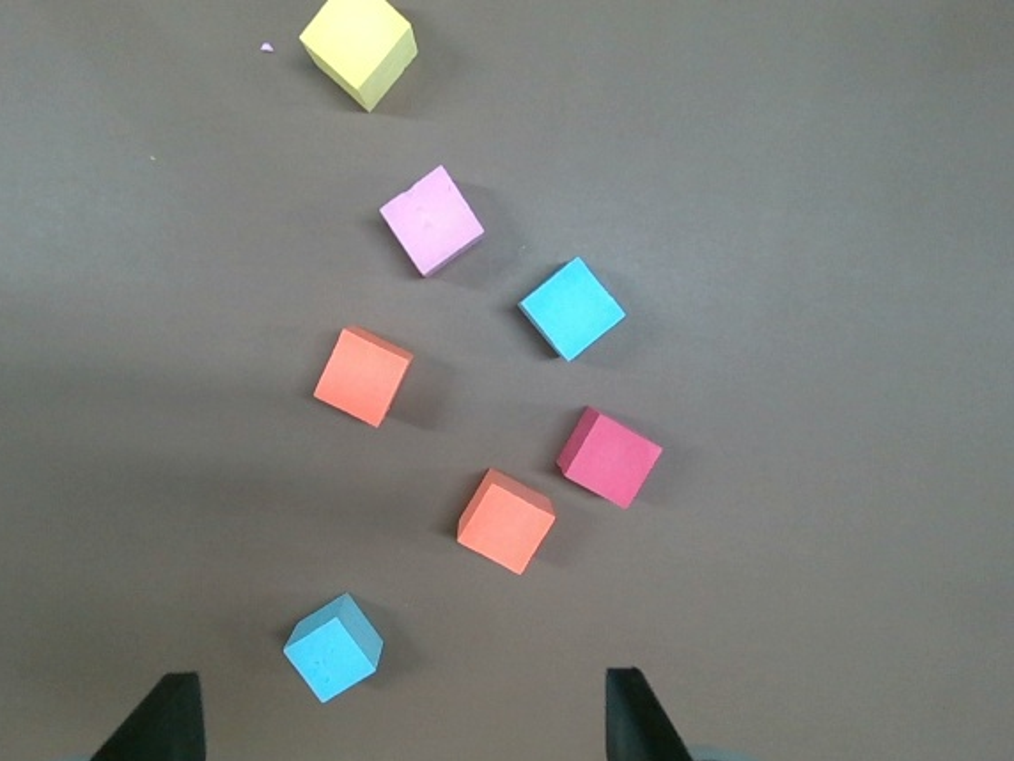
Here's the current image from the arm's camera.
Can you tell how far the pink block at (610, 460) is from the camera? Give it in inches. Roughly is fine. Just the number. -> 22
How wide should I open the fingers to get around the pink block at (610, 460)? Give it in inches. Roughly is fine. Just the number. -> 3
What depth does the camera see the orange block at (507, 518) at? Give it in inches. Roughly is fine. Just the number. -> 23
